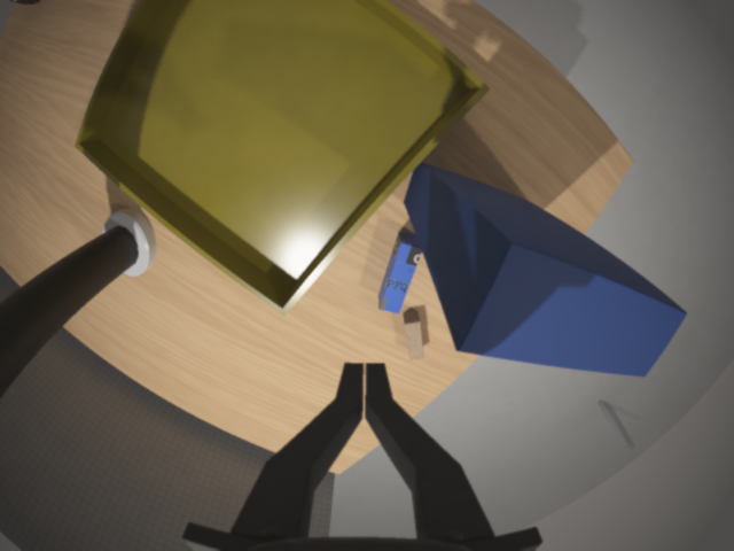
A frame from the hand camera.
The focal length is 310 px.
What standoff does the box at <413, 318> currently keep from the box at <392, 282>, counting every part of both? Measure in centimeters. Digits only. 2
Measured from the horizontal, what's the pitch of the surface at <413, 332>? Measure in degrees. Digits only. 0
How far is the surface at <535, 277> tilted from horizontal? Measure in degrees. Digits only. 0
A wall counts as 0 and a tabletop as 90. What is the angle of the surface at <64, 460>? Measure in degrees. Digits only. 0
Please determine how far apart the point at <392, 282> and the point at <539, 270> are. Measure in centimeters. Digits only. 23
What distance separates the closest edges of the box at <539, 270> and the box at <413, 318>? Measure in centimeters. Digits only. 12
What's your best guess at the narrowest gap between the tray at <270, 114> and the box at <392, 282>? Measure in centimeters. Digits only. 4
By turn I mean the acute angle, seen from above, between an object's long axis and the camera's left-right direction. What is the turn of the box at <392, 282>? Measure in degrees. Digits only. 75
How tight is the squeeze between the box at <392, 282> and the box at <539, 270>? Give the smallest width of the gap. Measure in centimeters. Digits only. 3
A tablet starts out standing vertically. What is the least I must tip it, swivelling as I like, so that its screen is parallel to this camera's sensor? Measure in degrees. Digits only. 63
